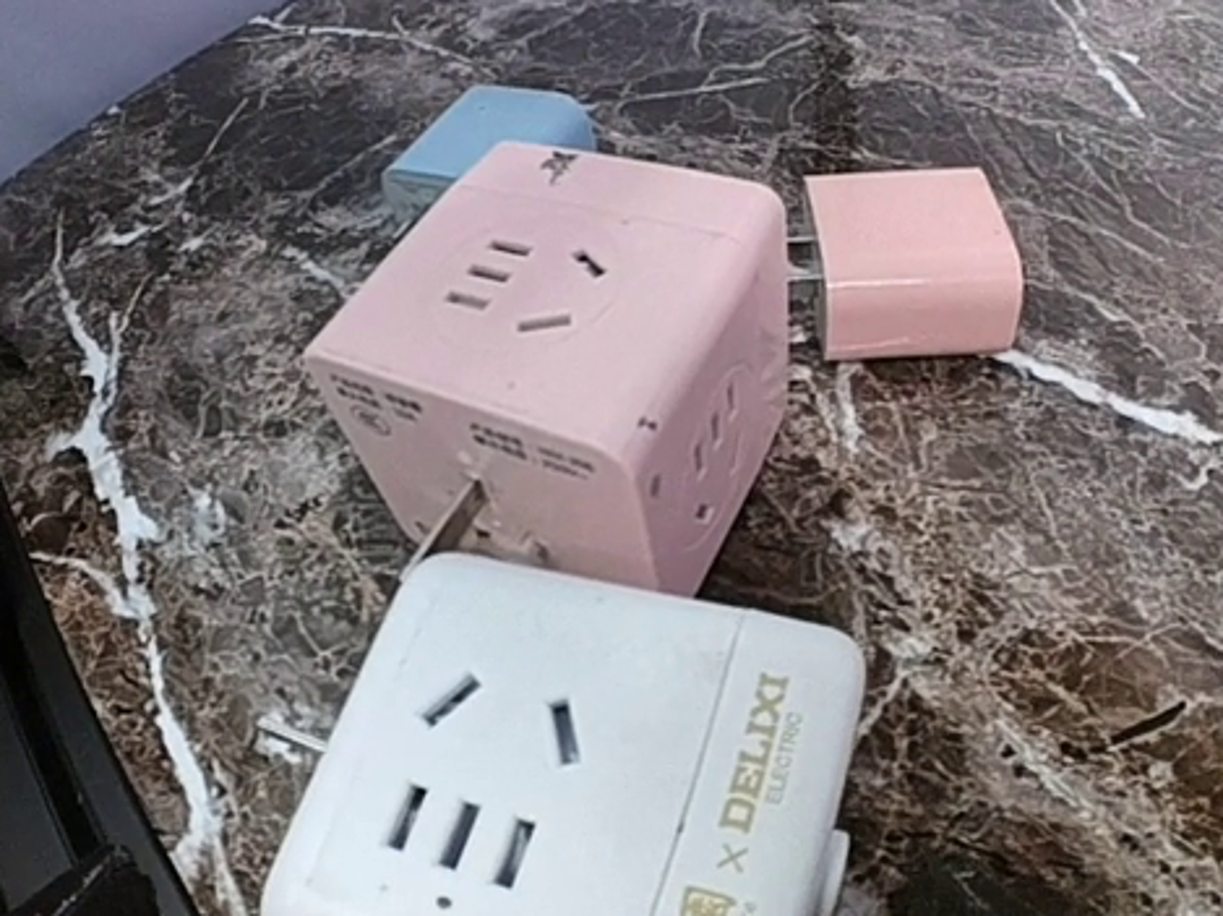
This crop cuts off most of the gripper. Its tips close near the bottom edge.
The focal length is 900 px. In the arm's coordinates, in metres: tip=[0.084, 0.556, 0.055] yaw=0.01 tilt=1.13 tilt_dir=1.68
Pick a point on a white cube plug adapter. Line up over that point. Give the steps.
White cube plug adapter: pixel (567, 849)
Going straight down, the gripper lands at: (531, 913)
Gap right in the image: about 0.007 m
Gap up in the image: about 0.004 m
Image right, in the arm's axes = (cos(yaw), sin(yaw)) = (cos(0.01), sin(0.01)) = (1.000, 0.010)
Image up, in the arm's axes = (-sin(yaw), cos(yaw)) = (-0.010, 1.000)
Move = gap right * image right + gap up * image up = 0.007 * (1.000, 0.010) + 0.004 * (-0.010, 1.000) = (0.007, 0.004) m
Goal = tip + move = (0.084, 0.556) + (0.007, 0.004) = (0.091, 0.560) m
Length of the move = sqrt(0.007^2 + 0.004^2) = 0.008 m
Lined up to begin with (within 0.02 m)? 0.008 < 0.02, so yes
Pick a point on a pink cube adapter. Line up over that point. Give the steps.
Pink cube adapter: pixel (921, 262)
Going straight down, the gripper lands at: (531, 913)
Gap right in the image: about 0.076 m
Gap up in the image: about 0.114 m
Image right, in the arm's axes = (cos(yaw), sin(yaw)) = (cos(0.01), sin(0.01)) = (1.000, 0.010)
Image up, in the arm's axes = (-sin(yaw), cos(yaw)) = (-0.010, 1.000)
Move = gap right * image right + gap up * image up = 0.076 * (1.000, 0.010) + 0.114 * (-0.010, 1.000) = (0.075, 0.115) m
Goal = tip + move = (0.084, 0.556) + (0.075, 0.115) = (0.159, 0.671) m
Length of the move = sqrt(0.075^2 + 0.115^2) = 0.137 m
Lined up to begin with (within 0.02 m)? 0.137 >= 0.02, so no
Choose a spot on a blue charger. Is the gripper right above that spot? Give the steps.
Blue charger: pixel (491, 116)
Going straight down, the gripper lands at: (531, 913)
Gap right in the image: about -0.013 m
Gap up in the image: about 0.196 m
Image right, in the arm's axes = (cos(yaw), sin(yaw)) = (cos(0.01), sin(0.01)) = (1.000, 0.010)
Image up, in the arm's axes = (-sin(yaw), cos(yaw)) = (-0.010, 1.000)
Move = gap right * image right + gap up * image up = -0.013 * (1.000, 0.010) + 0.196 * (-0.010, 1.000) = (-0.015, 0.196) m
Goal = tip + move = (0.084, 0.556) + (-0.015, 0.196) = (0.069, 0.752) m
Length of the move = sqrt((-0.015)^2 + 0.196^2) = 0.197 m
Lined up (within 0.02 m)? 0.197 >= 0.02, so no
